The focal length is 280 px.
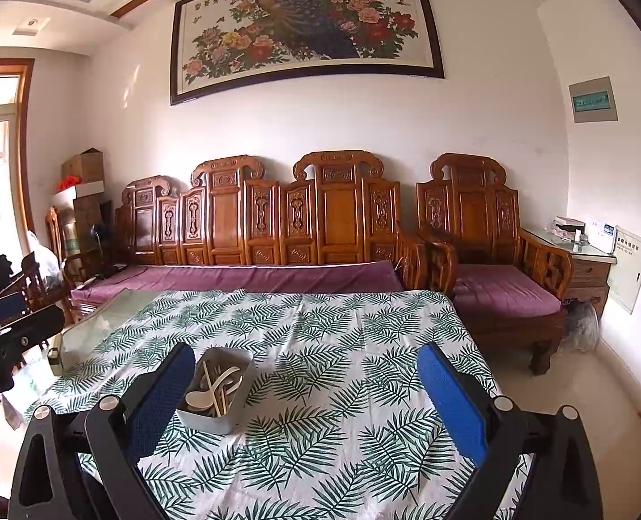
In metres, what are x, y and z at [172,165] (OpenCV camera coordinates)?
(-1.042, -0.689, 1.680)

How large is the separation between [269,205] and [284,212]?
0.104 m

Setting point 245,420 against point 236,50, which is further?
point 236,50

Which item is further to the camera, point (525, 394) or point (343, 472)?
point (525, 394)

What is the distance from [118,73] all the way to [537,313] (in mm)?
3316

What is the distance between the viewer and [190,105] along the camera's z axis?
154.0 centimetres

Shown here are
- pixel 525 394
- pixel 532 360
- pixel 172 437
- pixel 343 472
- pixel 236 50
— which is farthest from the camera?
pixel 236 50

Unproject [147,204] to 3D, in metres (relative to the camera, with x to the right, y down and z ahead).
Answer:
(-1.287, -0.432, 1.732)

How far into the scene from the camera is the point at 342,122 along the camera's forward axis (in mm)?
1493

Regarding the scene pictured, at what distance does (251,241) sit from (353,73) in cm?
122.4

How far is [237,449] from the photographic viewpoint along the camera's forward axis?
15.02 inches

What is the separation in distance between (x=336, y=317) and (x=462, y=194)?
3.854 feet

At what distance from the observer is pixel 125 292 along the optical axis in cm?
102.5

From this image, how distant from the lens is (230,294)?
0.985 meters

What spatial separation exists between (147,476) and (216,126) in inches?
72.45

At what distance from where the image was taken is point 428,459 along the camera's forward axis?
1.131 feet

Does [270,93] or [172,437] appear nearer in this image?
[172,437]

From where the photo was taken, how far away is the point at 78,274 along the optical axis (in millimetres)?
1391

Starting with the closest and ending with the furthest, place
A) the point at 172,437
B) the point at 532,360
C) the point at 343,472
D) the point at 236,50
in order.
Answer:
the point at 343,472 → the point at 172,437 → the point at 532,360 → the point at 236,50

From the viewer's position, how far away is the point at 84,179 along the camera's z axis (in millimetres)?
1527

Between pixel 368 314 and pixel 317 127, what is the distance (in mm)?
1199

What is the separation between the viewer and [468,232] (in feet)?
4.835

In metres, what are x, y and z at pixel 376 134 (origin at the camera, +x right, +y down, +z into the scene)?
(0.335, -0.742, 1.492)
